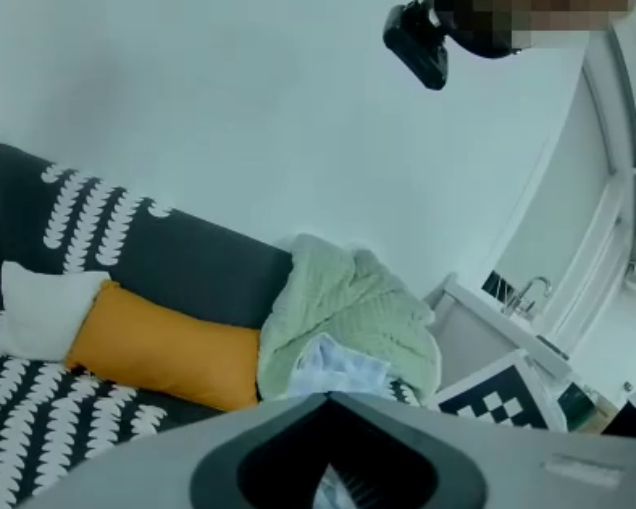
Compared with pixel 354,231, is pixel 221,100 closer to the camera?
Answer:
yes
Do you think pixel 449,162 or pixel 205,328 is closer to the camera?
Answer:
pixel 205,328
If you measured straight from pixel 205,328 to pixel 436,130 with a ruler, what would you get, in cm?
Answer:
76.1 centimeters
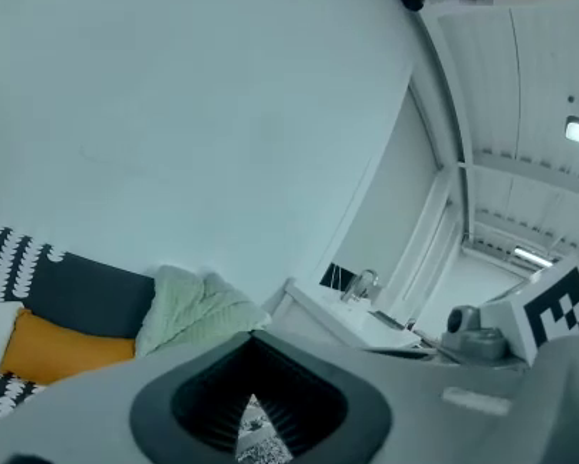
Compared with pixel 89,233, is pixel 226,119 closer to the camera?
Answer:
no
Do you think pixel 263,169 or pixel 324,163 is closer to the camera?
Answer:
pixel 263,169
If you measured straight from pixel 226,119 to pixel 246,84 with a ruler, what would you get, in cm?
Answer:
14.2 centimeters
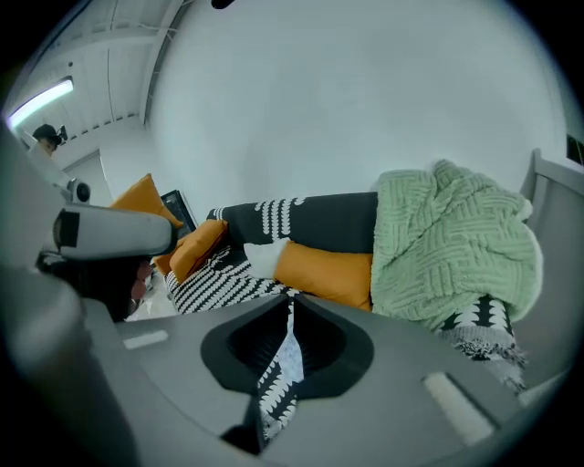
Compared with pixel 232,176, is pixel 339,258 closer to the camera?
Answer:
yes
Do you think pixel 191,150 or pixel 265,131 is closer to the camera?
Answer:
pixel 265,131
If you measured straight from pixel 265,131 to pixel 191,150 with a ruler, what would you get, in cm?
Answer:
91.1 centimeters
